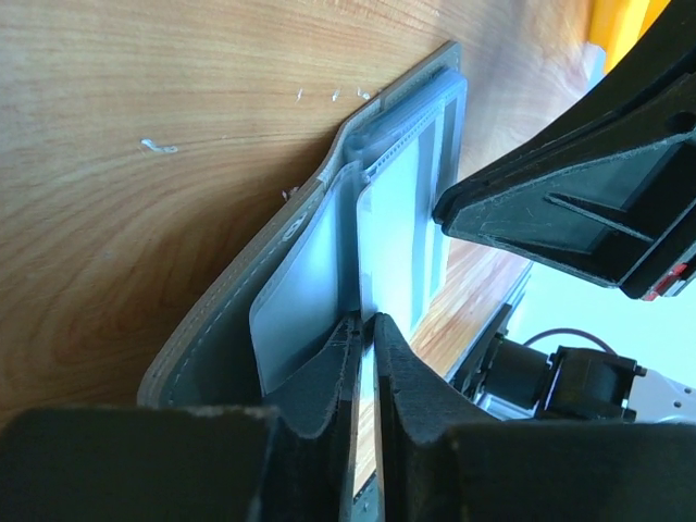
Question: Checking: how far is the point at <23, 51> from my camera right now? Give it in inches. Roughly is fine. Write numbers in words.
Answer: two inches

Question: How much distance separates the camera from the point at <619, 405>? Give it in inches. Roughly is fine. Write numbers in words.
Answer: sixteen inches

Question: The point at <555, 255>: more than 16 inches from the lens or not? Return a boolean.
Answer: false

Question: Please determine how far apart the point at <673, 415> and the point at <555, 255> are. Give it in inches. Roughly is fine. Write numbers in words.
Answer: thirteen inches

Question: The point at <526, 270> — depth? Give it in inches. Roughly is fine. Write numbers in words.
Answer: twenty-seven inches

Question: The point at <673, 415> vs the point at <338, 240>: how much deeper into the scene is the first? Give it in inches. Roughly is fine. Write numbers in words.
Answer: eleven inches

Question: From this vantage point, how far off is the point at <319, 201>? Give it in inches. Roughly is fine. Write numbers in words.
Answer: four inches

